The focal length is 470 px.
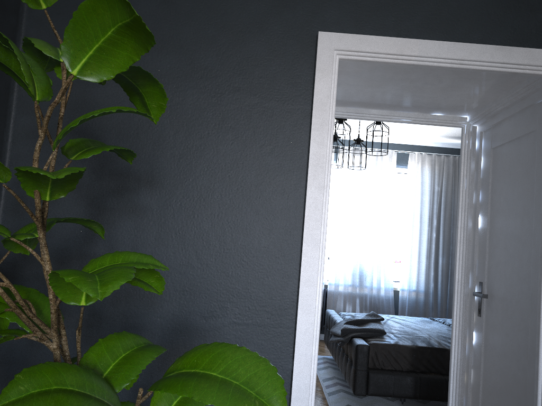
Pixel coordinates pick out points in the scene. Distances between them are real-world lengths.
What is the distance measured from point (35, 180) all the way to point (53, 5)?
1574 mm

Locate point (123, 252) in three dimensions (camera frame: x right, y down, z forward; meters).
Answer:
(-0.35, 0.10, 1.10)

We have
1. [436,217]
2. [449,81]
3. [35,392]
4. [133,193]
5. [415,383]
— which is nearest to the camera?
[35,392]

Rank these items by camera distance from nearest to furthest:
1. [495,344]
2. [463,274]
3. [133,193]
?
[133,193] → [495,344] → [463,274]

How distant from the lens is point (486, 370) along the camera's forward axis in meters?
2.71

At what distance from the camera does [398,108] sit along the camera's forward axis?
2.99m

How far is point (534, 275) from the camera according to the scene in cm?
229

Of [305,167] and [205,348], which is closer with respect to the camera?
[205,348]

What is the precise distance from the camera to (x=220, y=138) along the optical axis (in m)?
2.12

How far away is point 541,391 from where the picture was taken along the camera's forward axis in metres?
2.04

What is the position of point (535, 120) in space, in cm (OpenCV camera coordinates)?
(135, -46, 240)

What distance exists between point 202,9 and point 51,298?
1620mm

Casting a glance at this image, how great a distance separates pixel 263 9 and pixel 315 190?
88 centimetres

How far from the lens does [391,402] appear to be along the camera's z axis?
4129mm

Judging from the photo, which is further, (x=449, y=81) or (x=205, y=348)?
(x=449, y=81)

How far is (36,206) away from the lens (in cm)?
100

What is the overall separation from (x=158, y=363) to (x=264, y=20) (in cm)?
162

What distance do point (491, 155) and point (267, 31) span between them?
1.61 m

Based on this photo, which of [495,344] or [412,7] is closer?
[412,7]

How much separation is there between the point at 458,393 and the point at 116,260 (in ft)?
8.60

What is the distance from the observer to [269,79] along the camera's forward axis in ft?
7.04

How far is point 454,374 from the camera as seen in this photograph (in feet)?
9.72

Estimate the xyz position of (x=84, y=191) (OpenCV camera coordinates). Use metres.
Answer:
(-0.84, -0.09, 2.10)
